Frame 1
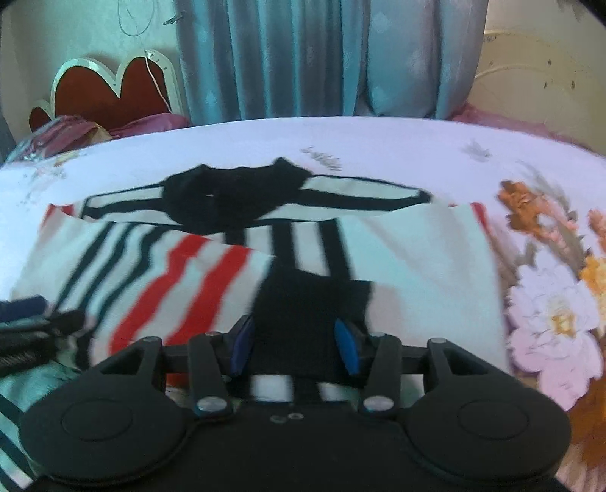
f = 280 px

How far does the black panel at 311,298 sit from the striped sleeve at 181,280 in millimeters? about 83 millimeters
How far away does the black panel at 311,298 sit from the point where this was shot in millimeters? about 168 millimeters
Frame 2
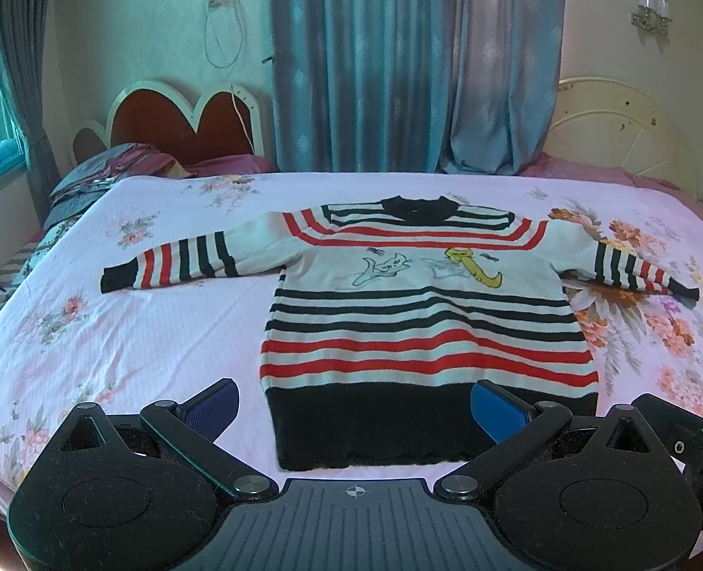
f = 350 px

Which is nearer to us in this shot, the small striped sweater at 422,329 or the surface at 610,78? the small striped sweater at 422,329
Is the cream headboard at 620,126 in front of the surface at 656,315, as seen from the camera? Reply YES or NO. NO
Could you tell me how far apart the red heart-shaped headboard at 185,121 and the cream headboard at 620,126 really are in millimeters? about 2546 millimeters
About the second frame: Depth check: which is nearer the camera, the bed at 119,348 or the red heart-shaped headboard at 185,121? the bed
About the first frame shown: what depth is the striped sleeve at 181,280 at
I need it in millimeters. about 172 millimeters
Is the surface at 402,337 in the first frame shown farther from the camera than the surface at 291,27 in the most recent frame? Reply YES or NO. NO
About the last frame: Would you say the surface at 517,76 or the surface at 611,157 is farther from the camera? the surface at 611,157
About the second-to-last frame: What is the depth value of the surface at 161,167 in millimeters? about 324 millimeters
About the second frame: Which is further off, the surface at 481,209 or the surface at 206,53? the surface at 206,53
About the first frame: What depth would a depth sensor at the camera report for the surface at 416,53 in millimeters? about 927 millimeters
